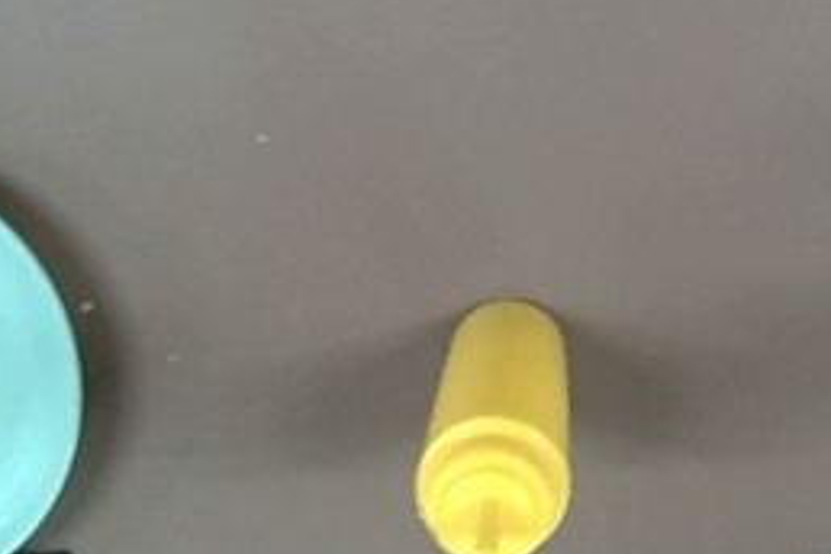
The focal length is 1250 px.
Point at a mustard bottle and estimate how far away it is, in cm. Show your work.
Position in the image: (494, 439)
Opposite edges: (420, 513), (568, 513)
Span in the image = 568 - 420 = 148 px
Physical span ~ 4.6 cm
Depth = focal length * physical span / span in the image = 1250 * 4.6 / 148 = 38.9 cm
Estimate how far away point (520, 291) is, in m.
0.521
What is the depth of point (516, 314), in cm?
50.6
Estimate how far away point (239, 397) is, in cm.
53.2
